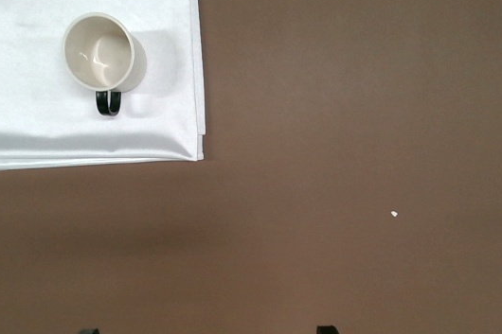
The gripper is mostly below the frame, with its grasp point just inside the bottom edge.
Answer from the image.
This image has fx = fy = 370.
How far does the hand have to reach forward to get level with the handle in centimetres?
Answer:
36.7cm
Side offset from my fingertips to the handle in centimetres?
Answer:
Left 16.4cm
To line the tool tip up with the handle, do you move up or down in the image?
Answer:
Up
